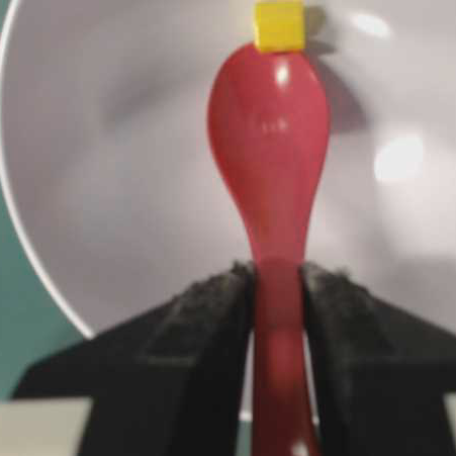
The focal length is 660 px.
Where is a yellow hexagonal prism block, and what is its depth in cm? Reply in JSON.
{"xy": [279, 23], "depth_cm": 18.1}
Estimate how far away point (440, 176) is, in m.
0.20
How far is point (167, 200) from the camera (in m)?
0.22
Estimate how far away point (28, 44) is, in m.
0.17
